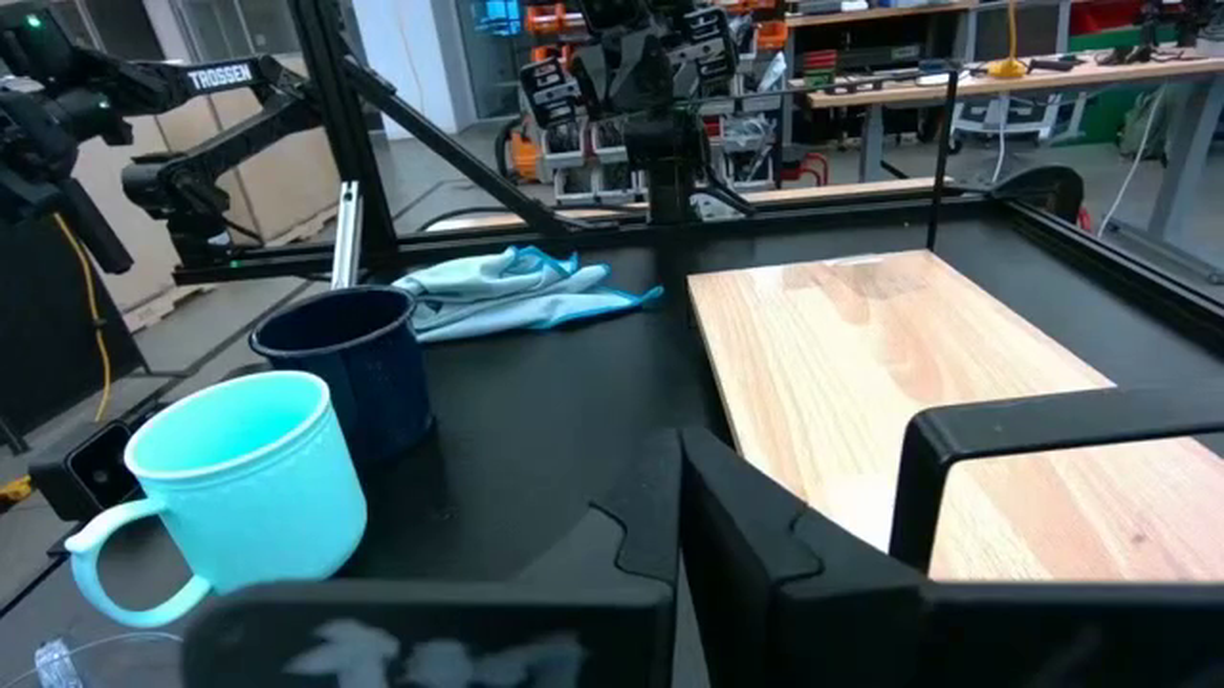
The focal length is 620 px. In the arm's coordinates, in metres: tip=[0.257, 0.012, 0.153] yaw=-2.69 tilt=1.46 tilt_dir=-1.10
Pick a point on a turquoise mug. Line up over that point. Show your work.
Turquoise mug: pixel (240, 465)
Spot straight below the gripper: below the image
Gap right in the image ≈ -0.178 m
Gap up in the image ≈ 0.117 m
Image right, in the arm's axes = (cos(yaw), sin(yaw)) = (cos(-2.69), sin(-2.69)) = (-0.900, -0.436)
Image up, in the arm's axes = (-sin(yaw), cos(yaw)) = (0.436, -0.900)
Move = gap right × image right + gap up × image up = -0.178 × (-0.900, -0.436) + 0.117 × (0.436, -0.900) = (0.211, -0.028) m
New position = tip + move = (0.257, 0.012) + (0.211, -0.028) = (0.468, -0.016) m
Length of the move = √(0.211² + (-0.028)²) = 0.213 m
Lined up already (within 0.02 m)? 0.213 ≥ 0.02, so no
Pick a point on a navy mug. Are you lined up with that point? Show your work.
Navy mug: pixel (371, 341)
Spot straight below the gripper: below the image
Gap right in the image ≈ -0.164 m
Gap up in the image ≈ 0.236 m
Image right, in the arm's axes = (cos(yaw), sin(yaw)) = (cos(-2.69), sin(-2.69)) = (-0.900, -0.436)
Image up, in the arm's axes = (-sin(yaw), cos(yaw)) = (0.436, -0.900)
Move = gap right × image right + gap up × image up = -0.164 × (-0.900, -0.436) + 0.236 × (0.436, -0.900) = (0.250, -0.141) m
New position = tip + move = (0.257, 0.012) + (0.250, -0.141) = (0.507, -0.129) m
Length of the move = √(0.250² + (-0.141)²) = 0.287 m
Lined up (within 0.02 m)? 0.287 ≥ 0.02, so no
